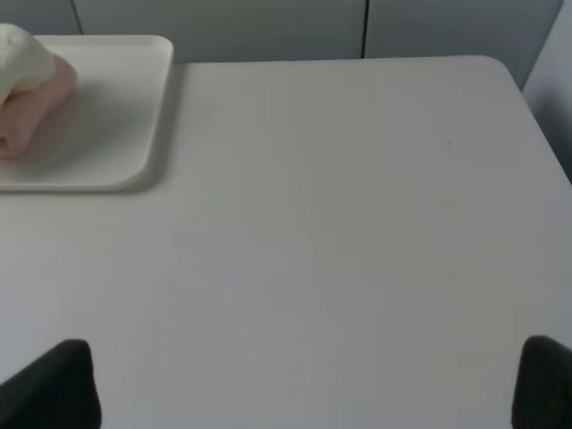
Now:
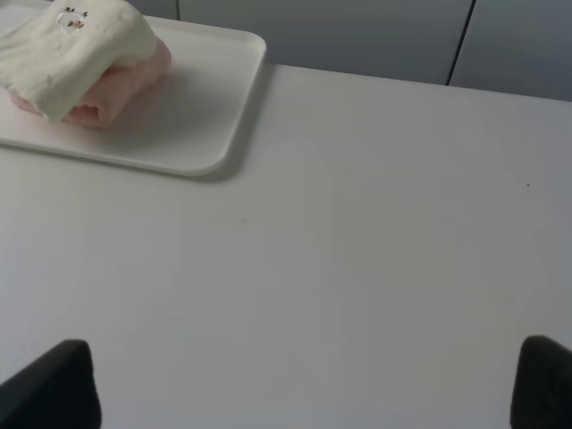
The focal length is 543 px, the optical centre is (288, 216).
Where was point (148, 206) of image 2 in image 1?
[75, 229]
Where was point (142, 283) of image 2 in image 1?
[80, 307]
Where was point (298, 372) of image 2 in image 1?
[253, 363]
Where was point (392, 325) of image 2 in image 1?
[338, 299]
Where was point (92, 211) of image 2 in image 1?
[17, 244]
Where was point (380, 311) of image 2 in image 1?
[324, 288]
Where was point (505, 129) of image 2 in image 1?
[418, 89]
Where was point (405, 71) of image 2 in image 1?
[317, 49]
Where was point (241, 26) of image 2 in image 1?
[146, 30]
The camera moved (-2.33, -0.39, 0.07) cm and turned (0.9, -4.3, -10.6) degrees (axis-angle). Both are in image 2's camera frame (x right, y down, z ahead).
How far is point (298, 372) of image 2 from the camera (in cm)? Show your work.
Same point in image 1: (253, 363)
Lens distortion: small
Without the rotation = (253, 363) rotated by (-0.9, 4.3, 10.6) degrees = (266, 366)
Shift in x = 266 − 298 = -32 px
Pixels from centre = 266 − 288 = -22 px
Depth = (focal length × move right − pixels from centre × move ahead) ÷ shift = (543 × (-2.33) − (-22) × 0.07) ÷ (-32) = (-1265.19 − (-1.54)) ÷ (-32) = -1263.65 ÷ (-32) = 39.5 cm
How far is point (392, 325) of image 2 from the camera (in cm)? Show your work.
Same point in image 1: (338, 299)
Lens distortion: small
Without the rotation = (338, 299) rotated by (-0.9, 4.3, 10.6) degrees = (362, 320)
Shift in x = 362 − 392 = -30 px
Pixels from centre = 362 − 288 = 74 px
Depth = (focal length × move right − pixels from centre × move ahead) ÷ shift = (543 × (-2.33) − 74 × 0.07) ÷ (-30) = (-1265.19 − 5.18) ÷ (-30) = -1270.37 ÷ (-30) = 42.3 cm
